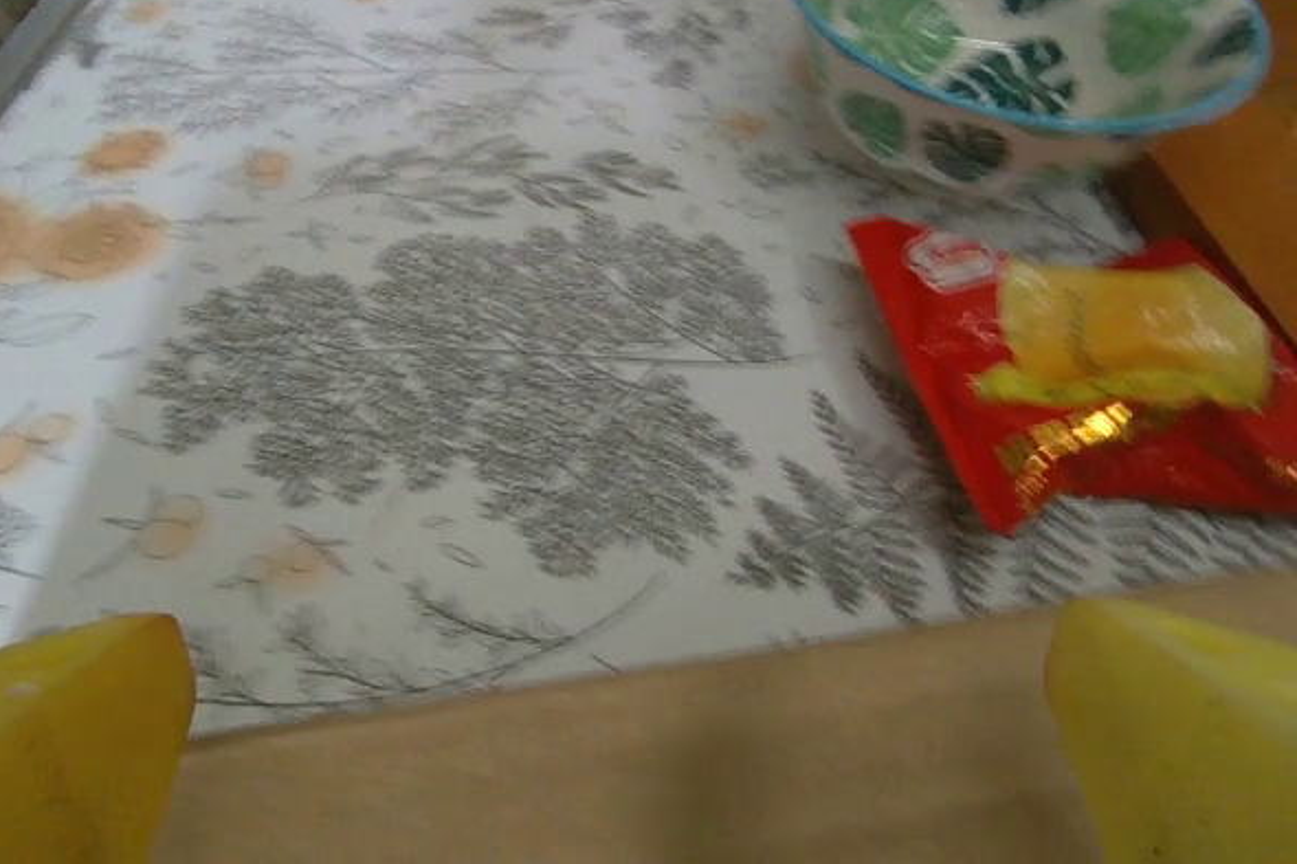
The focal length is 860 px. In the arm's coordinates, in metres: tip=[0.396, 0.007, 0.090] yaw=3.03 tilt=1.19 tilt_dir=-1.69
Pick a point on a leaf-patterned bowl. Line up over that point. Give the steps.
Leaf-patterned bowl: pixel (1012, 34)
Spot straight below the gripper: (611, 818)
Offset right in the picture ≈ 0.130 m
Offset up in the picture ≈ 0.216 m
Picture right, in the arm's axes = (cos(yaw), sin(yaw)) = (cos(3.03), sin(3.03)) = (-0.994, 0.111)
Picture up, in the arm's axes = (-sin(yaw), cos(yaw)) = (-0.111, -0.994)
Move = offset right × picture right + offset up × picture up = 0.130 × (-0.994, 0.111) + 0.216 × (-0.111, -0.994) = (-0.153, -0.200) m
Target = tip + move = (0.396, 0.007) + (-0.153, -0.200) = (0.243, -0.193) m
Distance to move = √((-0.153)² + (-0.200)²) = 0.252 m
Lined up before the move (within 0.02 m)? 0.252 ≥ 0.02, so no
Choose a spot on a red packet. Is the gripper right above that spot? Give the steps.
Red packet: pixel (1205, 456)
Spot straight below the gripper: (611, 818)
Offset right in the picture ≈ 0.125 m
Offset up in the picture ≈ 0.063 m
Picture right, in the arm's axes = (cos(yaw), sin(yaw)) = (cos(3.03), sin(3.03)) = (-0.994, 0.111)
Picture up, in the arm's axes = (-sin(yaw), cos(yaw)) = (-0.111, -0.994)
Move = offset right × picture right + offset up × picture up = 0.125 × (-0.994, 0.111) + 0.063 × (-0.111, -0.994) = (-0.131, -0.049) m
Target = tip + move = (0.396, 0.007) + (-0.131, -0.049) = (0.265, -0.042) m
Distance to move = √((-0.131)² + (-0.049)²) = 0.140 m
Lined up (within 0.02 m)? 0.140 ≥ 0.02, so no
